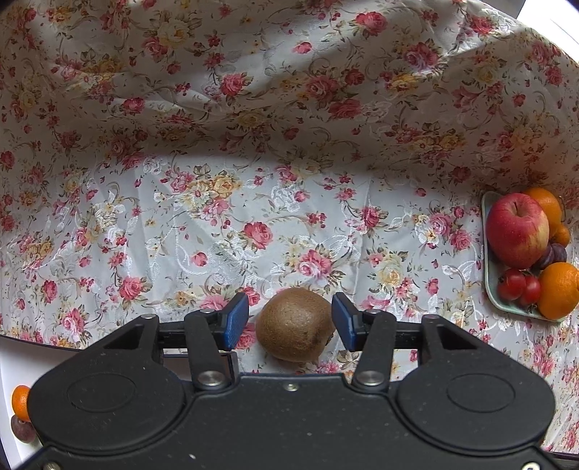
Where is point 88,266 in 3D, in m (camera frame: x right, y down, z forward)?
(-0.196, 0.030, 0.204)

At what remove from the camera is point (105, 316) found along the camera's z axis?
188mm

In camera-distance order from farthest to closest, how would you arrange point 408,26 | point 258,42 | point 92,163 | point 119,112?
point 92,163 > point 119,112 > point 258,42 > point 408,26

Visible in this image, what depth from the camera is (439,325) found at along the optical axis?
0.279 feet

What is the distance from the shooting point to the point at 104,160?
248 mm

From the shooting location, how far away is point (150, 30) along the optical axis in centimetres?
16.1

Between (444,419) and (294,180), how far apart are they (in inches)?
9.04

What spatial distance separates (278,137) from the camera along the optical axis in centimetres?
26.2

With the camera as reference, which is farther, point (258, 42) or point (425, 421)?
point (258, 42)

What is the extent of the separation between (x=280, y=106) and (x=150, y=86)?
0.133 meters

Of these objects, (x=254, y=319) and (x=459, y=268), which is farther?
(x=459, y=268)

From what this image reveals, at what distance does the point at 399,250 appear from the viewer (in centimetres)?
23.1

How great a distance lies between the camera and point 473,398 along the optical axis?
0.044 meters

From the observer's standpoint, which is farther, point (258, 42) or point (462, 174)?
point (462, 174)

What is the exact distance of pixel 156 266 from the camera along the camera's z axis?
0.688 feet

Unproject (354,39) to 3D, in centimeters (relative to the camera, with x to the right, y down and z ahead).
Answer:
(4.7, -15.0, 16.3)

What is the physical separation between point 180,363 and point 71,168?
0.263 m

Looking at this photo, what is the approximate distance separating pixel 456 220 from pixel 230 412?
0.277m

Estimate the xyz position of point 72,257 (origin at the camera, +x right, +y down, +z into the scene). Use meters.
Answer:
(-0.220, 0.023, 0.204)

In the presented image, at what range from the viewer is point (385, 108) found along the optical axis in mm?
211

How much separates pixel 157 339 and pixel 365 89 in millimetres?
226

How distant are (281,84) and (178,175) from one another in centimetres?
13.1

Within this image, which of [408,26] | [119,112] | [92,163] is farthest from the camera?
[92,163]
